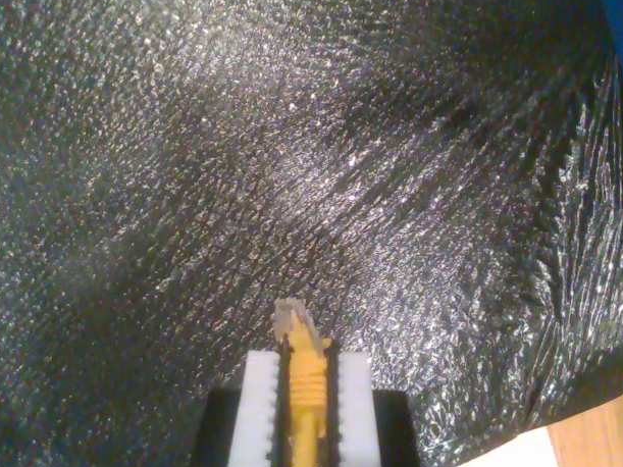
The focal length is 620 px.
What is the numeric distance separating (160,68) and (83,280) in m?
0.125

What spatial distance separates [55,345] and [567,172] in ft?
1.000

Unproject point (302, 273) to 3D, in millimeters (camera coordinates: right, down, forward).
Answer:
(-5, 23, 353)

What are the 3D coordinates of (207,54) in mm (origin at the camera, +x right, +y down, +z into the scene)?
(-58, -99, 345)

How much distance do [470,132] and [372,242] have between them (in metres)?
0.085

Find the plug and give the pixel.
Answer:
(293, 319)

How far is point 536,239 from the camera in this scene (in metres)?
0.357

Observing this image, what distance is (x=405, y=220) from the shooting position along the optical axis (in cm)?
35.5

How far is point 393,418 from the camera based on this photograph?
0.206m

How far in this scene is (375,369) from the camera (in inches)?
13.99

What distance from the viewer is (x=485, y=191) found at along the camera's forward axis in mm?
357

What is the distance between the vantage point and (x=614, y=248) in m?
0.358

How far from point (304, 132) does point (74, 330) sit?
6.67 inches

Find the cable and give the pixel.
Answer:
(304,402)

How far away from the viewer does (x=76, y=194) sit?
34.5cm

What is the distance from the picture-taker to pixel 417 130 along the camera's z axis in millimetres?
355
